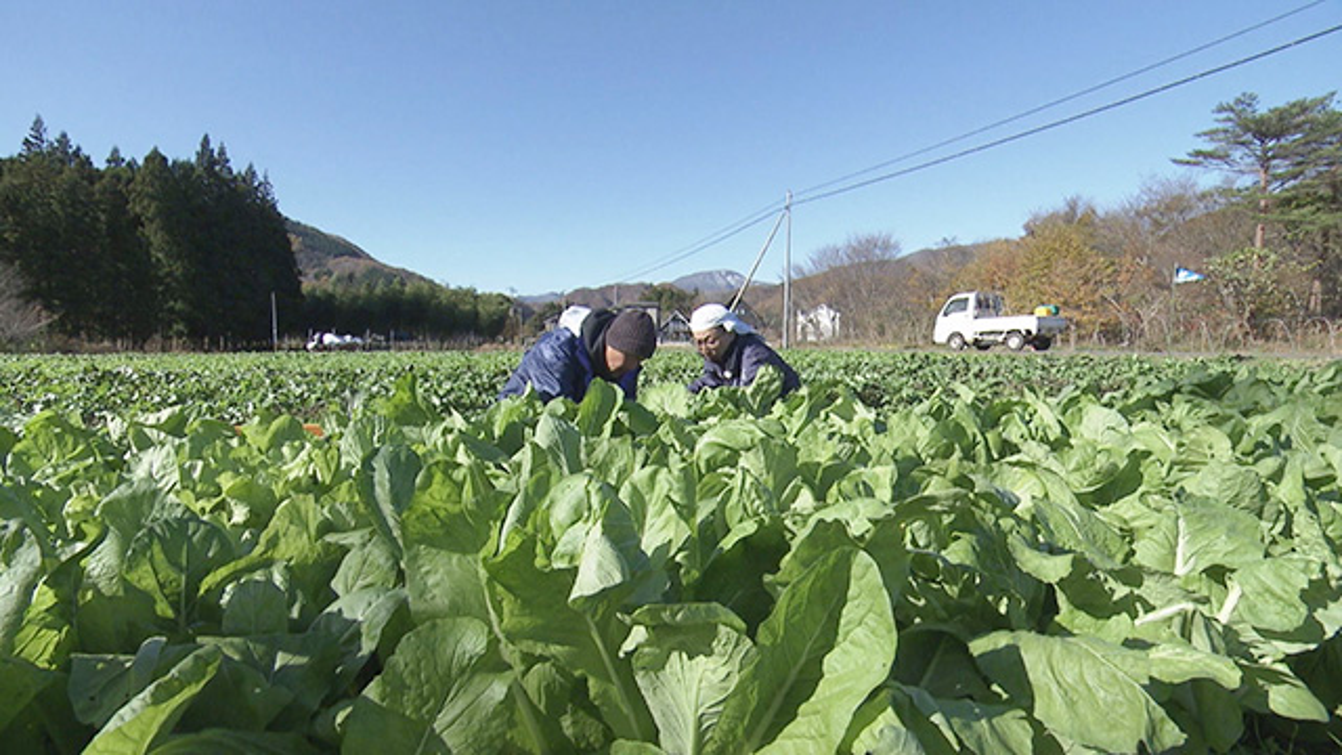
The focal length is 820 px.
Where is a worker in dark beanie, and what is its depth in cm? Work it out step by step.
Position in the image: (586, 355)
Edges: (500, 393), (655, 330)
Span in the image = √((655 − 500)² + (393 − 330)²) = 167 px
Real span ≈ 90.8 cm
Depth = focal length × real span / span in the image = 820 × 90.8 / 167 = 445.8 cm
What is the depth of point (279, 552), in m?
2.506
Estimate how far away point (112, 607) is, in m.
2.410
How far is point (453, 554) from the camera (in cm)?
239.0
